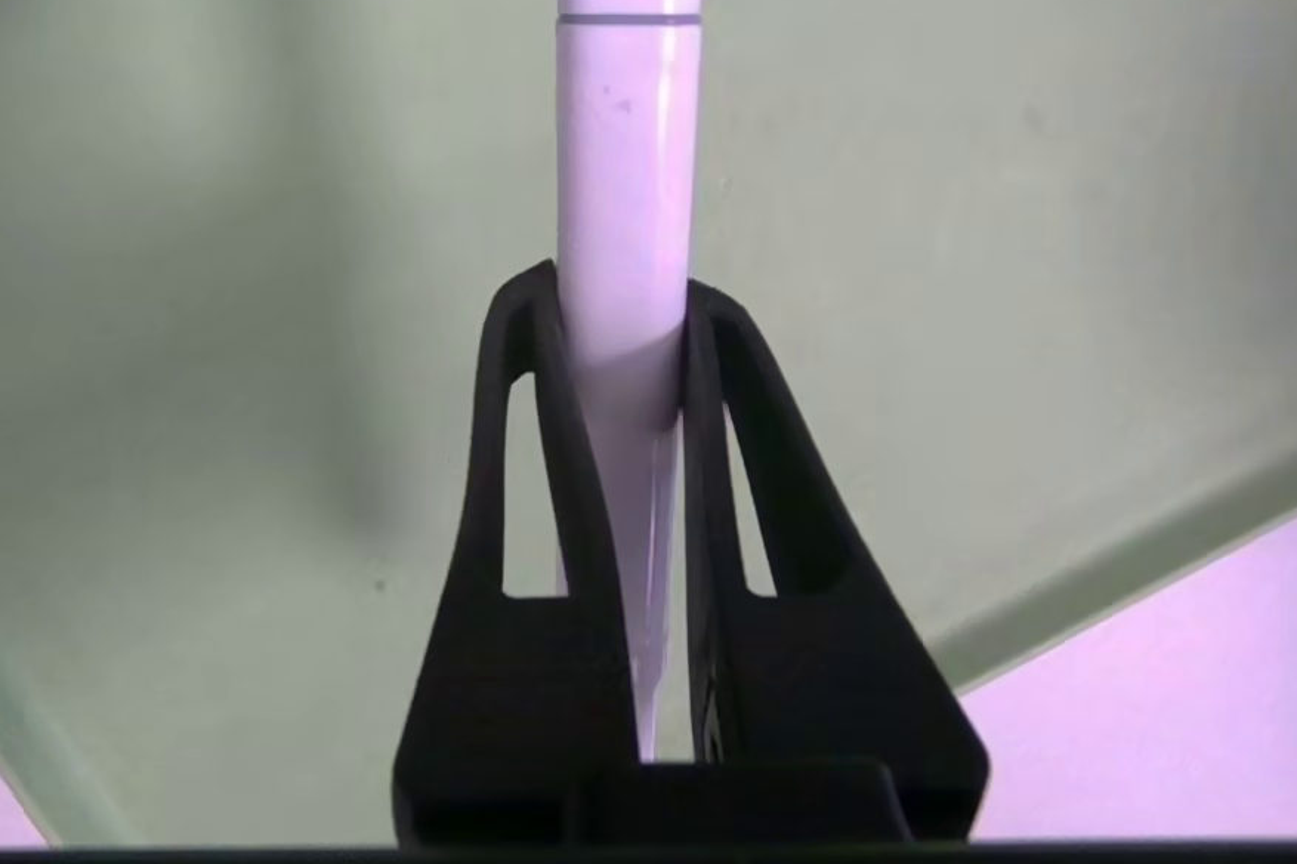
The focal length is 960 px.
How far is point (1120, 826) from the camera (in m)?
0.250
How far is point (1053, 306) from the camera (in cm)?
22.6
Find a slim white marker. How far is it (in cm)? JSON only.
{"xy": [627, 142], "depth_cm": 10.3}
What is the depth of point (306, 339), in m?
0.209
